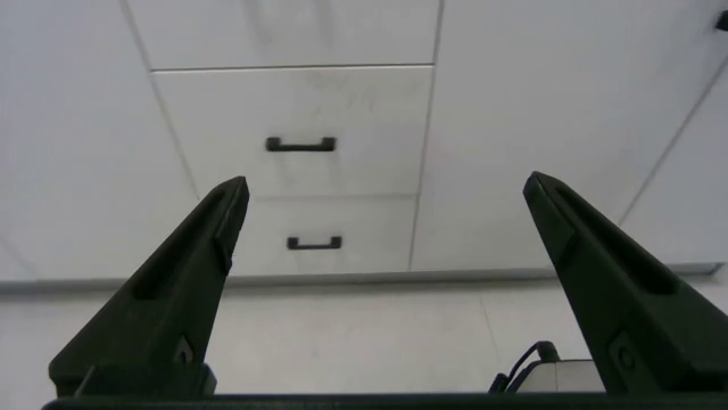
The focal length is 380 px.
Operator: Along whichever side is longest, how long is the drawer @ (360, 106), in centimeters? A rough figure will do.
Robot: 38 centimeters
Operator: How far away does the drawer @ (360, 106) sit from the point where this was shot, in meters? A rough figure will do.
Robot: 0.54 meters
